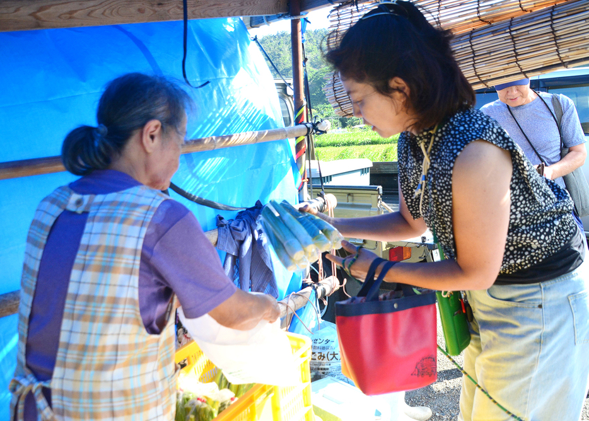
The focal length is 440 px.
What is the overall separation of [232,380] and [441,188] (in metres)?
0.91

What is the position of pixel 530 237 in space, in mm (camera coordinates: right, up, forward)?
(726, -83, 1342)

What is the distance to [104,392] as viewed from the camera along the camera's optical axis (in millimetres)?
1016

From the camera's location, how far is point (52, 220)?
3.40ft

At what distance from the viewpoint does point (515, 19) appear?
2160 mm

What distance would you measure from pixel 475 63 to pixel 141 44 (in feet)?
5.68

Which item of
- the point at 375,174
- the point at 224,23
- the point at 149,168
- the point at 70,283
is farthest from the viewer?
the point at 375,174

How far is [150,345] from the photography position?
3.48ft

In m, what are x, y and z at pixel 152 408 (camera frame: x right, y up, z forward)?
(-0.35, -0.49, 1.09)

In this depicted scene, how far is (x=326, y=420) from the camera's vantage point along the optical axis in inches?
93.8

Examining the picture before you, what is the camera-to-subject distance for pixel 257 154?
270cm

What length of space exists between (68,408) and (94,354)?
16cm

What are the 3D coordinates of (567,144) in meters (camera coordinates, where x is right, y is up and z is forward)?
(1.90, 0.46, 3.03)

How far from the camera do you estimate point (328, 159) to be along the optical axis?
60.2ft

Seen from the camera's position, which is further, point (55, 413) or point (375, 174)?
point (375, 174)

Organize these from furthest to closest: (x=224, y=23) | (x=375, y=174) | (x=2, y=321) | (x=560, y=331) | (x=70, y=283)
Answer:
(x=375, y=174) → (x=224, y=23) → (x=2, y=321) → (x=560, y=331) → (x=70, y=283)

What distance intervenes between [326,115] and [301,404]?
34424 mm

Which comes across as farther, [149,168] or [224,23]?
[224,23]

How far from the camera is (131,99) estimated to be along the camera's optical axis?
113 cm

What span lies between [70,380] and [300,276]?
7.15 ft

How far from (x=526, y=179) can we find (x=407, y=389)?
31.7 inches

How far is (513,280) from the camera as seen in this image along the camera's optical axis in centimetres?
140

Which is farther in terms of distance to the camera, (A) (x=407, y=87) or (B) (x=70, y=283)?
(A) (x=407, y=87)
